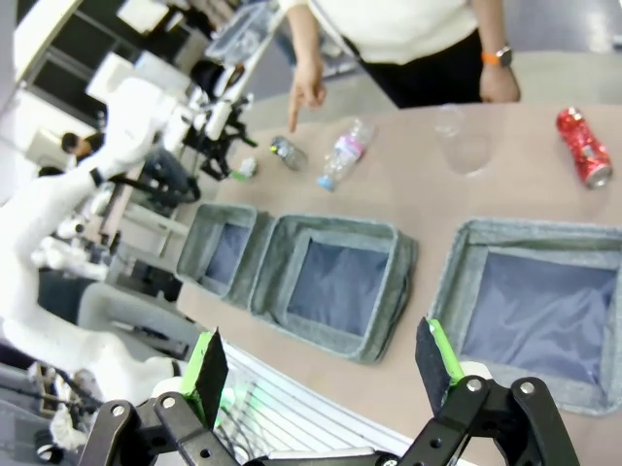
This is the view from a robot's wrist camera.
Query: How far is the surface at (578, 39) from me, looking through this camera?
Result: About 121.1 centimeters from the camera.
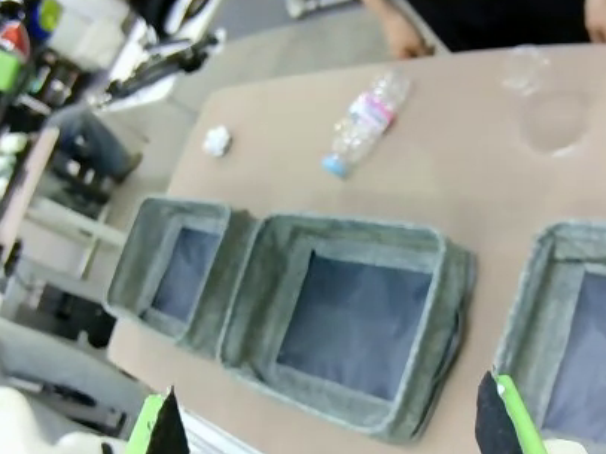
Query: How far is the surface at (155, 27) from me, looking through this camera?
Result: About 187.3 centimeters from the camera.
